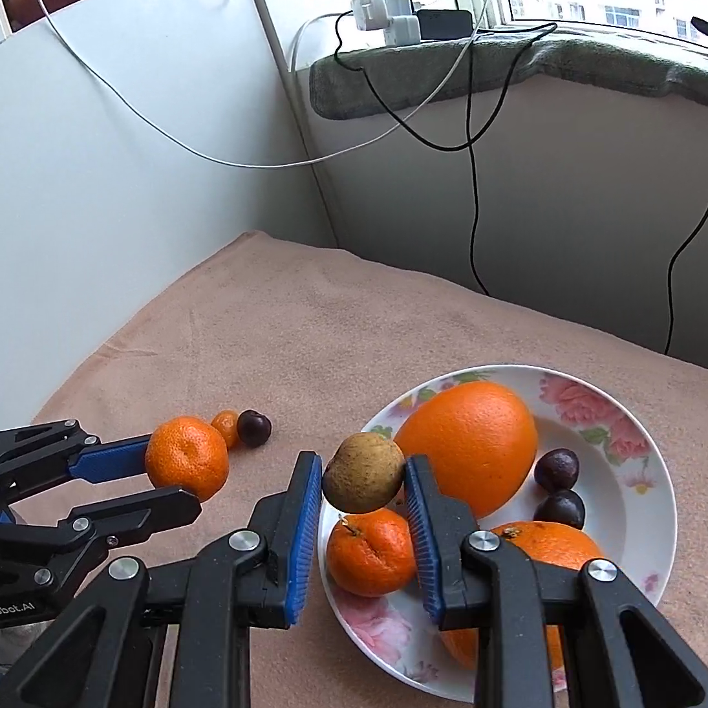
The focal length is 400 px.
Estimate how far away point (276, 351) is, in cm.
32.6
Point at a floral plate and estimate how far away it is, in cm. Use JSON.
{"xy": [622, 485], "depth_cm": 16.3}
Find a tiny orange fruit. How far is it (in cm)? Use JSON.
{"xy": [185, 453], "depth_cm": 14.3}
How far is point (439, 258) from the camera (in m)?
0.491
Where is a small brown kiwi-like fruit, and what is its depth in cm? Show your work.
Pixel: (364, 471)
Endpoints: (340, 510), (388, 439)
Size in pixels = √((388 − 340)² + (510 − 439)²) = 86 px
Physical size ≈ 2.6 cm
Depth = focal length × physical size / size in pixels = 400 × 2.6 / 86 = 12.1 cm
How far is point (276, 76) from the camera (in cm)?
42.6
